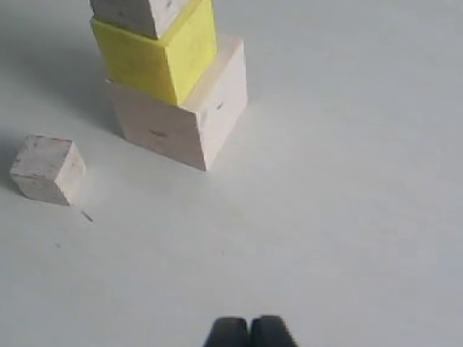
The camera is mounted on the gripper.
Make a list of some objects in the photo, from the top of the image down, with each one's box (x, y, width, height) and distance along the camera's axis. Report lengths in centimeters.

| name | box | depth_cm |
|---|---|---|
| wooden block | [110, 35, 138, 135] | 45.6 |
| wooden block | [11, 135, 75, 70] | 46.3 |

